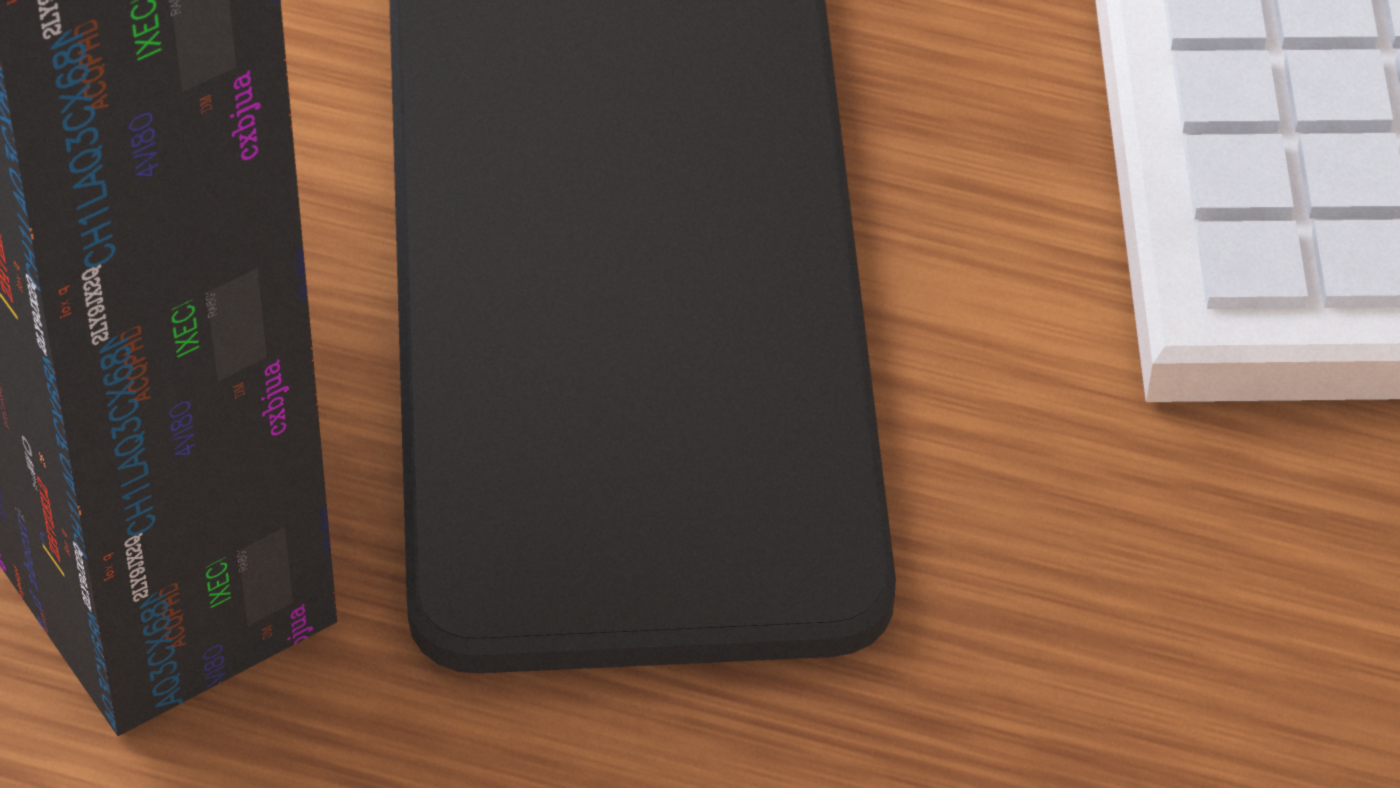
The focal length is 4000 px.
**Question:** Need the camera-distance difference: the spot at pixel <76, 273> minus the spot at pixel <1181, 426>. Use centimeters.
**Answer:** approx. -12.3 cm

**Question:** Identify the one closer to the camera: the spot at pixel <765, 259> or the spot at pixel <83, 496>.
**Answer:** the spot at pixel <83, 496>

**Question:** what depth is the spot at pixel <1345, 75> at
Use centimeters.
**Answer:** approx. 67.3 cm

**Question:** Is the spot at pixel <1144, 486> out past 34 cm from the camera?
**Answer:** yes

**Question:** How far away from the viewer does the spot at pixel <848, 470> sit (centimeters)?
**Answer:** approx. 63.0 cm

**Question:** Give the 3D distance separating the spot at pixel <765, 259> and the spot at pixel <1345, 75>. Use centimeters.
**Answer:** approx. 10.4 cm

